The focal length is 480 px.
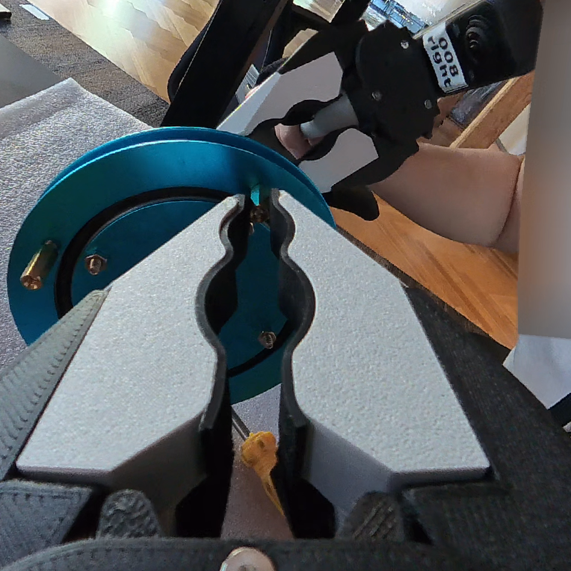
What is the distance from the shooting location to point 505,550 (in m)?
0.060

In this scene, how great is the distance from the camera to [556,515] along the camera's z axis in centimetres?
6.4

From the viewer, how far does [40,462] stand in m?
0.066

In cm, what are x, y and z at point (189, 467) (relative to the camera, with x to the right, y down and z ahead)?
(-1.5, 2.6, 7.4)

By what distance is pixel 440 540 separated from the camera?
0.061 metres

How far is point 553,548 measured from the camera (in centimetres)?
6.1

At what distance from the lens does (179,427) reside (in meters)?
0.071

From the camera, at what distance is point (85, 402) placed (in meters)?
0.074

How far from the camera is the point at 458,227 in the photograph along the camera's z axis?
46.2cm

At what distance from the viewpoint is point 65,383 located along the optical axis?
7.7 centimetres
